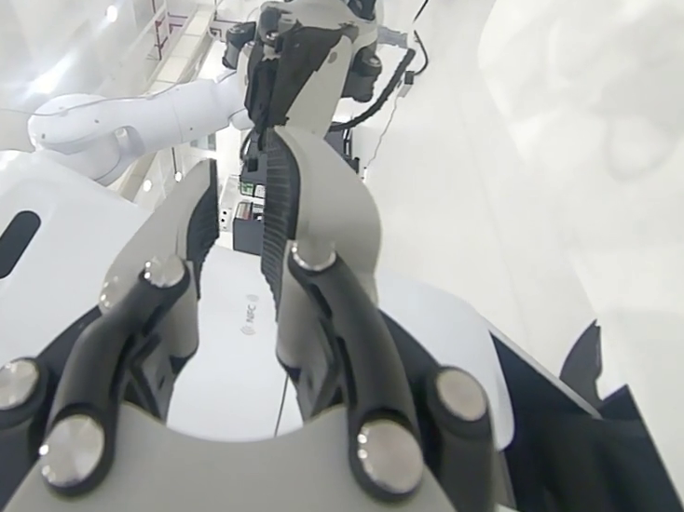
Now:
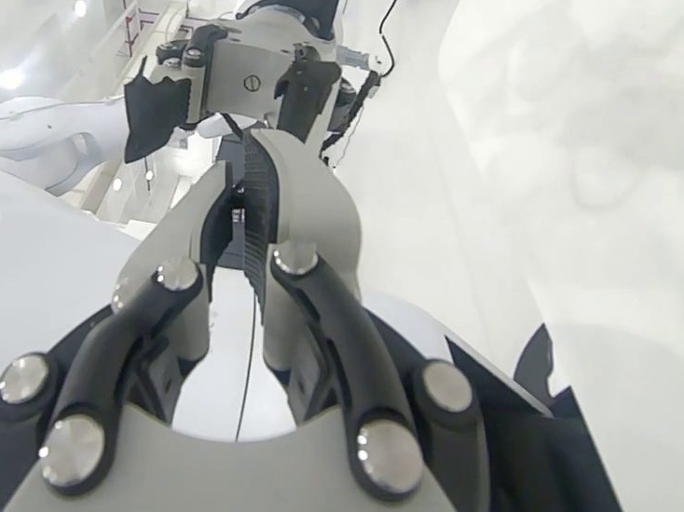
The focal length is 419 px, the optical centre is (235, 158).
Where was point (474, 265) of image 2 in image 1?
[514, 267]
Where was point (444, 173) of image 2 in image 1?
[480, 172]
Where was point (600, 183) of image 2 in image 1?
[653, 166]
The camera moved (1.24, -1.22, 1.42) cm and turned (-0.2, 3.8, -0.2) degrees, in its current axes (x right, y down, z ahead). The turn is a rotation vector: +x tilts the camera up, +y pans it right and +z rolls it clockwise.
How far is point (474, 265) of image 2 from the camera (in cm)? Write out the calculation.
Same point in image 1: (514, 267)
Lens distortion: small
Corrected for the turn = (514, 267) rotated by (0.2, -3.8, 0.2) degrees = (475, 262)
Shift in y = 262 - 265 = -3 px, too small to triangulate
Depth ≈ 180.5 cm
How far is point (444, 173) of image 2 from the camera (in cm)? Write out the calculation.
Same point in image 1: (480, 172)
Lens distortion: small
Corrected for the turn = (480, 172) rotated by (0.2, -3.8, 0.2) degrees = (444, 171)
Shift in y = 171 - 173 = -2 px, too small to triangulate
Depth ≈ 222.9 cm
